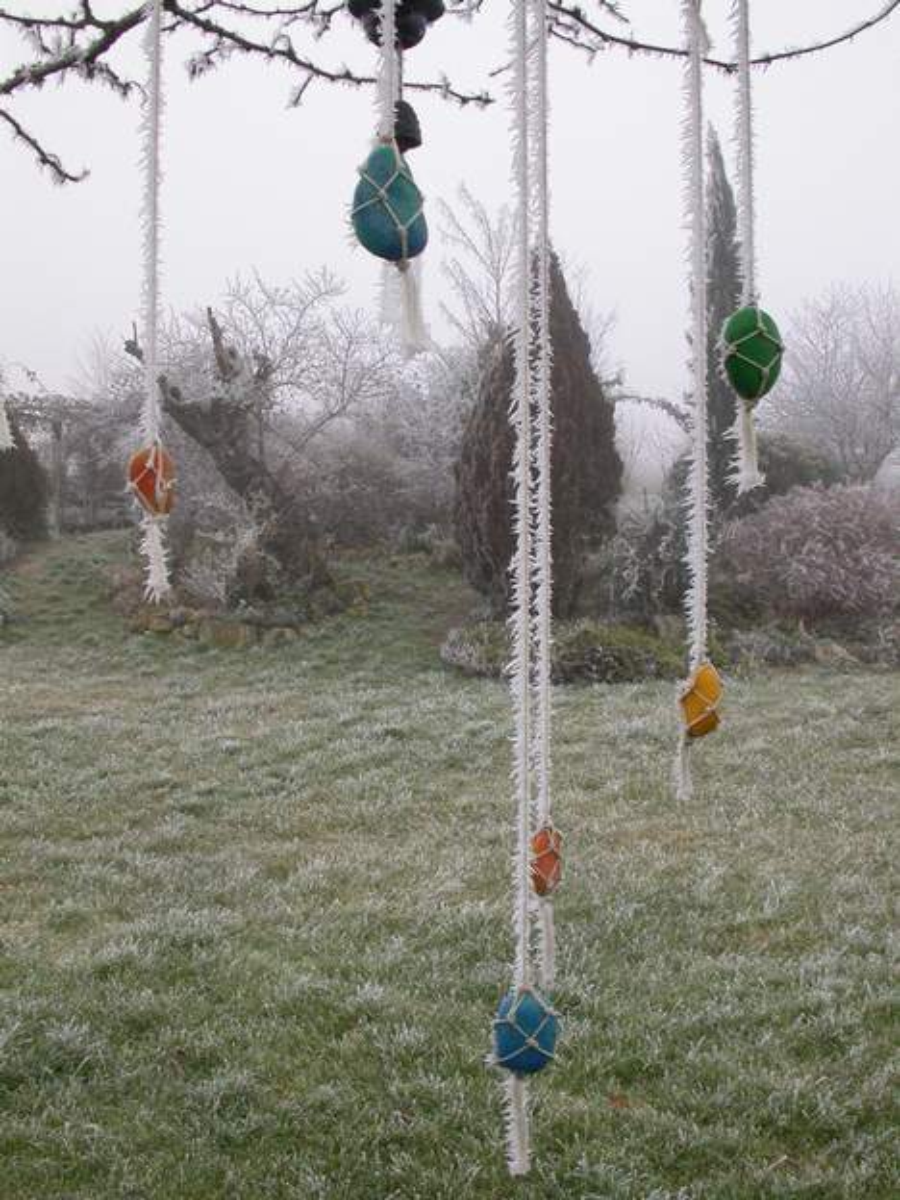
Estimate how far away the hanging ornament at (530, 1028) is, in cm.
103.0
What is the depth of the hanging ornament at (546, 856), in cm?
121.1
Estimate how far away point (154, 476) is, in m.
0.91
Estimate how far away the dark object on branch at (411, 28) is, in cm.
110.6
